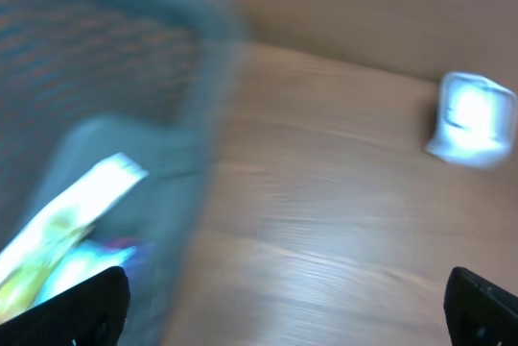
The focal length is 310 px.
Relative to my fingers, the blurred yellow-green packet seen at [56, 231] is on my left.
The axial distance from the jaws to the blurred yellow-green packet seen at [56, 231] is 25cm.
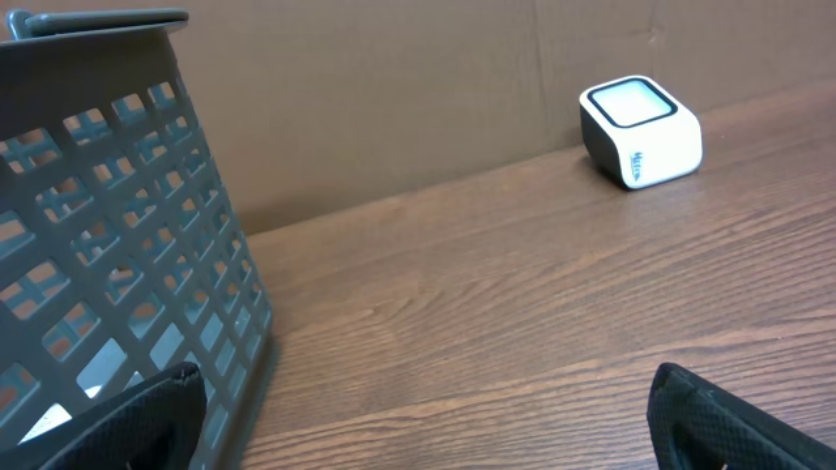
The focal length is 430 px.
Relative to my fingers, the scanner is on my right.
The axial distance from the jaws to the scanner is 38cm.
